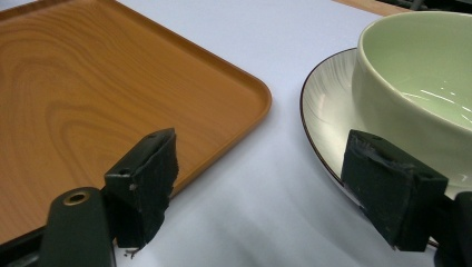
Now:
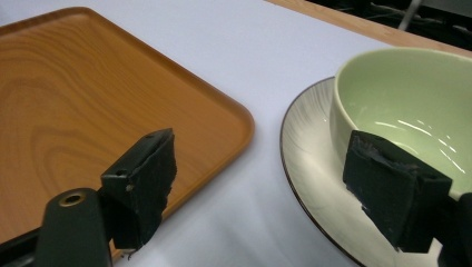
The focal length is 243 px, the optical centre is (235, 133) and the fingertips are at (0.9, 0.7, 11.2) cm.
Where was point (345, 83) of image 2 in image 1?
[369, 49]
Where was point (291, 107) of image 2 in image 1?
[309, 77]
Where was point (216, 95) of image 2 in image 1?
[230, 69]
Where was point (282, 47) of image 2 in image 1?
[293, 25]
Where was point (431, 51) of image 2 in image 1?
[457, 14]
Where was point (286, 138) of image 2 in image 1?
[306, 109]
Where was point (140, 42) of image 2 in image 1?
[151, 22]
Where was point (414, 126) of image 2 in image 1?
[436, 95]
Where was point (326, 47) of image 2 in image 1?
[339, 25]
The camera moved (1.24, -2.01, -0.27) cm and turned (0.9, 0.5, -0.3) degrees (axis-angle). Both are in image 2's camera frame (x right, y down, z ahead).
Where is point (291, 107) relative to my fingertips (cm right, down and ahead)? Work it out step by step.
In image 1: (309, 77)
Lens distortion: small
Without the rotation = (309, 77) rotated by (-0.9, -0.5, 0.3) degrees = (307, 82)
Parallax in y = 82 - 107 = -25 px
Pixels from centre = 82 - 133 = -51 px
Depth = (focal length * move down - pixels from centre * move ahead) / parallax = (243 * (-2.01) - (-51) * (-0.27)) / (-25) = (-488.43 - 13.77) / (-25) = -502.2 / (-25) = 20.1 cm
Right of the camera = (x - centre x) * depth / focal length = (291 - 235) * 20.1 / 243 = 4.6 cm
Down from the camera = (y - centre y) * depth / focal length = (107 - 133) * 20.1 / 243 = -2.2 cm
Offset = (right, down, depth) - fingertips = (4.6, -2.2, 20.1) - (0.9, 0.7, 11.2) = (3.7, -2.9, 8.9) cm
Would closing now pinch that exact spot? no
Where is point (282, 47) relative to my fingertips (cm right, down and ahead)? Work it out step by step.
In image 1: (293, 25)
Lens distortion: small
Without the rotation = (293, 25) rotated by (-0.9, -0.5, 0.3) degrees = (291, 30)
Parallax in y = 30 - 47 = -17 px
Pixels from centre = 30 - 133 = -103 px
Depth = (focal length * move down - pixels from centre * move ahead) / parallax = (243 * (-2.01) - (-103) * (-0.27)) / (-17) = (-488.43 - 27.81) / (-17) = -516.24 / (-17) = 30.4 cm
Right of the camera = (x - centre x) * depth / focal length = (282 - 235) * 30.4 / 243 = 5.9 cm
Down from the camera = (y - centre y) * depth / focal length = (47 - 133) * 30.4 / 243 = -10.8 cm
Offset = (right, down, depth) - fingertips = (5.9, -10.8, 30.4) - (0.9, 0.7, 11.2) = (5.0, -11.5, 19.2) cm
Would closing now pinch that exact spot? no
